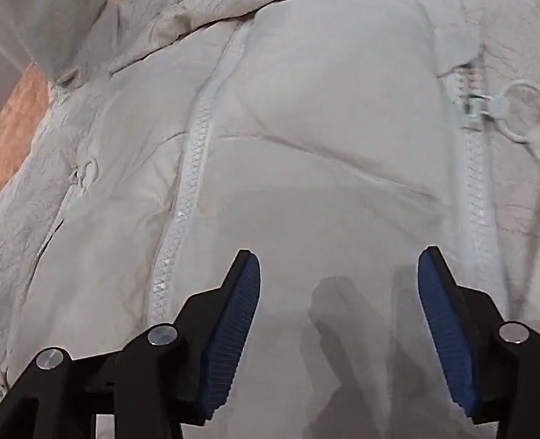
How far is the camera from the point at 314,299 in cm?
15.2

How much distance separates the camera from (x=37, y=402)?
6.4 centimetres

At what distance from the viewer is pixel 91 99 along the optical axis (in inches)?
14.30

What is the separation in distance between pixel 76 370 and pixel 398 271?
0.110m

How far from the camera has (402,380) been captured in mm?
123

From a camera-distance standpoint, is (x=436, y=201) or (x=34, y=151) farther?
(x=34, y=151)

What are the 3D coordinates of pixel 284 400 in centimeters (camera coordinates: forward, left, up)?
(14.0, -0.3, -6.8)

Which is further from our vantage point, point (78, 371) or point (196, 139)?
point (196, 139)

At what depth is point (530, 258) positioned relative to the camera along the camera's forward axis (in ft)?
0.409

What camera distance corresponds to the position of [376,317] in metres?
0.137

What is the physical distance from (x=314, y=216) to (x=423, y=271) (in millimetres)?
66

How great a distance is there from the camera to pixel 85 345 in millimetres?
199

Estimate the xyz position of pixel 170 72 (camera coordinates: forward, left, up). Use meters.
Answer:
(0.278, 0.076, 0.105)

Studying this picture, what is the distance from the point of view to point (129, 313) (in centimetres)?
19.4

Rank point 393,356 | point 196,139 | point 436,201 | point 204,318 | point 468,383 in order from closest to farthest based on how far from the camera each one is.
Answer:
point 468,383 < point 204,318 < point 393,356 < point 436,201 < point 196,139

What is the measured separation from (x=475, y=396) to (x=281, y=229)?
11.9 centimetres

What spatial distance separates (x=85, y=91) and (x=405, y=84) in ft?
1.126
